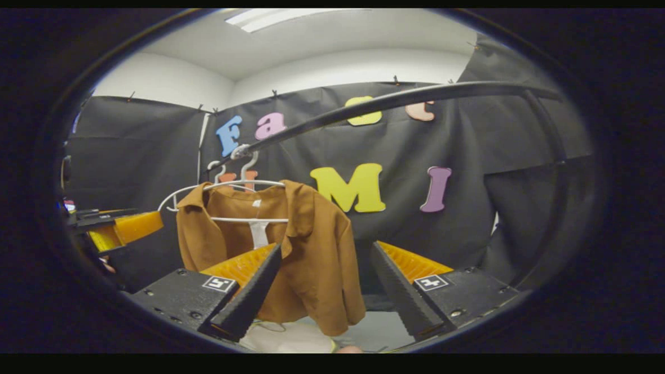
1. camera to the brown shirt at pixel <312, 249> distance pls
32.0 cm
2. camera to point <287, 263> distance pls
32.3 cm
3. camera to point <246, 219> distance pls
31.2 cm
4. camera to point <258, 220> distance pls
31.7 cm
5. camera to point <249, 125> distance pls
85.7 cm
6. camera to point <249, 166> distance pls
31.1 cm
